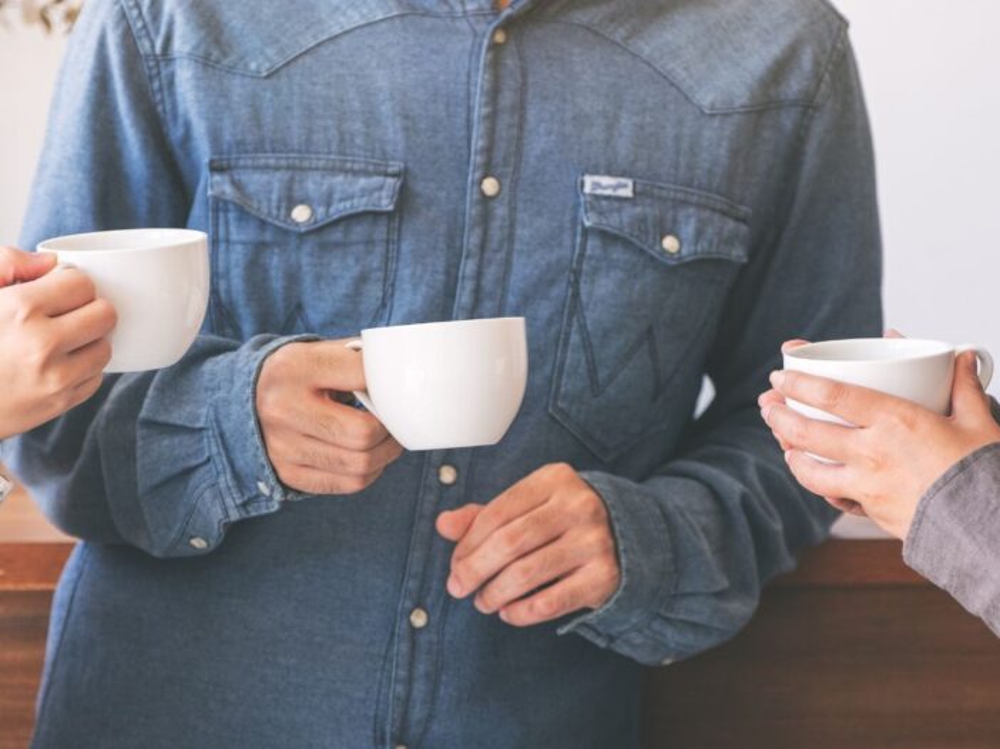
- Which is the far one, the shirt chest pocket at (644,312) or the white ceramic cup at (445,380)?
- the shirt chest pocket
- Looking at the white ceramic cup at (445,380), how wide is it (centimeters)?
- 9.3 cm
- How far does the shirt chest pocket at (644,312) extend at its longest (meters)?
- 0.185 m
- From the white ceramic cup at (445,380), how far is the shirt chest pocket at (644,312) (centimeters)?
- 31.4 cm
